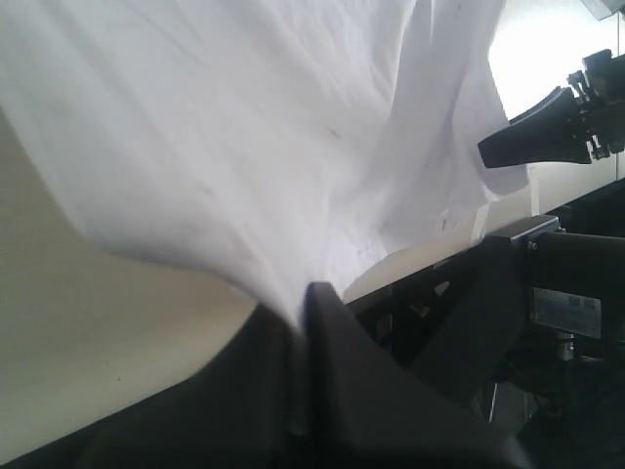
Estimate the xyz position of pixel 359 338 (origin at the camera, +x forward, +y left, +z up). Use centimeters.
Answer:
(9.4, -1.0, -2.5)

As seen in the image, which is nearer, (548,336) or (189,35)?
(189,35)

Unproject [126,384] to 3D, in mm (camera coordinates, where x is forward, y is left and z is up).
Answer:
(232, 88, -82)

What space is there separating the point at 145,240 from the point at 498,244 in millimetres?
336

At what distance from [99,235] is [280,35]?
0.136m

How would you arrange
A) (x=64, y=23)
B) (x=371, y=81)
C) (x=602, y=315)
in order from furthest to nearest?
(x=602, y=315), (x=371, y=81), (x=64, y=23)

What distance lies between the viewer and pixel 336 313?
108mm

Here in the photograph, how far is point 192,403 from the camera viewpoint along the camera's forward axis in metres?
0.069

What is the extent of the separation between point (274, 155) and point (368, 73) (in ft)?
0.273

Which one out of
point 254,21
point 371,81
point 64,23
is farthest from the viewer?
point 371,81

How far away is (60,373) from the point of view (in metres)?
0.212

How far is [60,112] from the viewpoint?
20.2 centimetres

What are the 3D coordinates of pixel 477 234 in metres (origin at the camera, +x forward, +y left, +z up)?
(0.449, -0.155, -0.020)

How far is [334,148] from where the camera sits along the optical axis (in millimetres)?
291

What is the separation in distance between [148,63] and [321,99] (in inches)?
3.89

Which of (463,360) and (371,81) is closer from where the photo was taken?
(371,81)

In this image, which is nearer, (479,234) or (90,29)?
(90,29)

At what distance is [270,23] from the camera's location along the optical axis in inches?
9.84

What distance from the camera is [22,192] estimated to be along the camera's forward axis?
0.654 ft

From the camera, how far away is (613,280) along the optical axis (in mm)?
415

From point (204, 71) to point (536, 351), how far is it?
430 mm

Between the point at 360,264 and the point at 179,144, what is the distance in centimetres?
15.3

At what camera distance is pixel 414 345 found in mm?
447
